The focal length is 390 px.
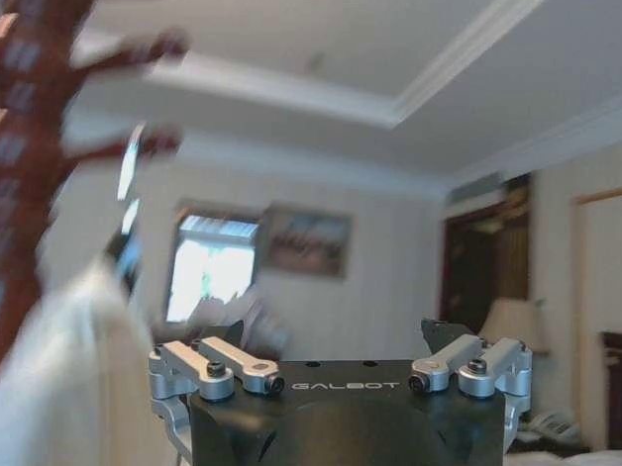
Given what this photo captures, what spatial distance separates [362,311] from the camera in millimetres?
3610

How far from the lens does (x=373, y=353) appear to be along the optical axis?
3594 mm

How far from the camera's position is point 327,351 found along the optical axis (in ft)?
11.441

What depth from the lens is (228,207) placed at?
338.5 cm

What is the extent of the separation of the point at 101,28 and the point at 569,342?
333.7 centimetres

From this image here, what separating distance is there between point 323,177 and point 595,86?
2.137m

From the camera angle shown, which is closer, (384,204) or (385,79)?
(385,79)

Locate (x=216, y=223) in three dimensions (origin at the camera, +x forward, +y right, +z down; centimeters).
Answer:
(334.1, -80.6, -8.4)

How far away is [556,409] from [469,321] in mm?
1307

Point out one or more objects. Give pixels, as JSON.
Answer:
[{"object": "cream cloth", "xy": [53, 392]}]

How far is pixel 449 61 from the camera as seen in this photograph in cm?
215.5

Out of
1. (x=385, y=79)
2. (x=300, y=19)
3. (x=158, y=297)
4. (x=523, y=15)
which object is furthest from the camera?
(x=158, y=297)

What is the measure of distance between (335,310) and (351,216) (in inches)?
34.97

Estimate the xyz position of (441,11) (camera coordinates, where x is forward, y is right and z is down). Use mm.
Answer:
(1862, 622, -1061)

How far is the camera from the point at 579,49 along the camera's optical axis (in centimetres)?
184.2

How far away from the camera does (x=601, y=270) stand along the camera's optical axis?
2.195 metres

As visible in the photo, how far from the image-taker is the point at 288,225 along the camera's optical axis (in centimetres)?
353.2

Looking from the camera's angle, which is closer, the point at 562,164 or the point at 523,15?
the point at 523,15
